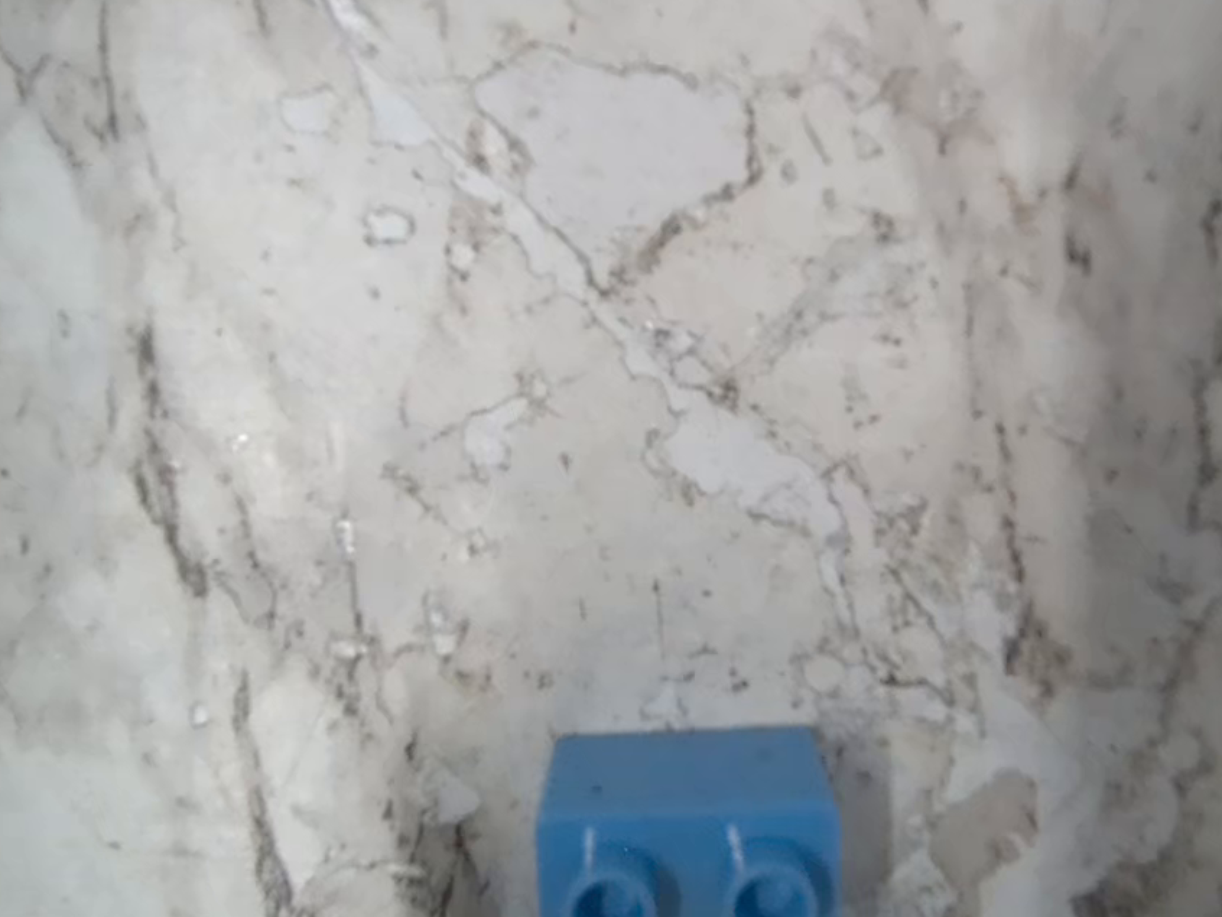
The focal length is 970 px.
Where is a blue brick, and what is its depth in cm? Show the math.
Position in the image: (692, 825)
Endpoints: (538, 855), (838, 844)
Span in the image = sqrt((838 - 538)^2 + (855 - 844)^2) = 300 px
Actual span: about 3.1 cm
Depth = focal length * actual span / span in the image = 970 * 3.1 / 300 = 10.0 cm
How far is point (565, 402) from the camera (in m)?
0.114
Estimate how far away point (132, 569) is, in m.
0.117
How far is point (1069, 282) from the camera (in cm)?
11.2
